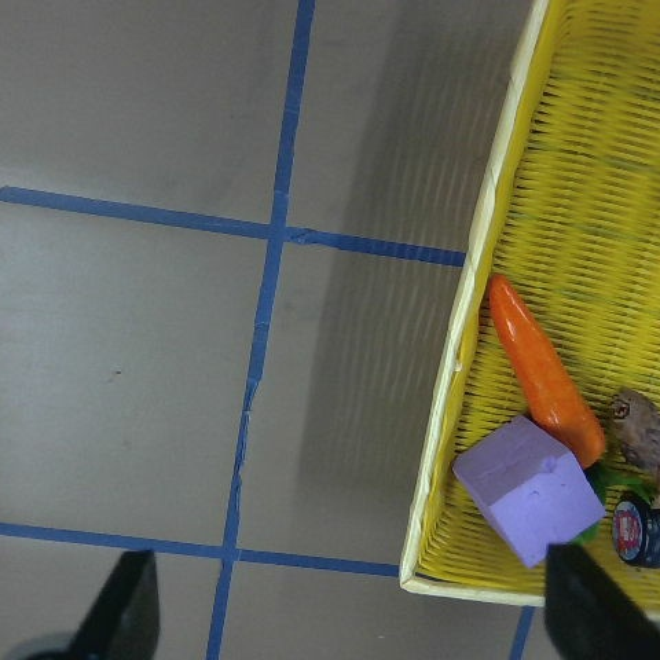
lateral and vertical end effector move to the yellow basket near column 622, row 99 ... Right: 187 mm, up: 178 mm
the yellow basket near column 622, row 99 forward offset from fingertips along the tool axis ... 260 mm
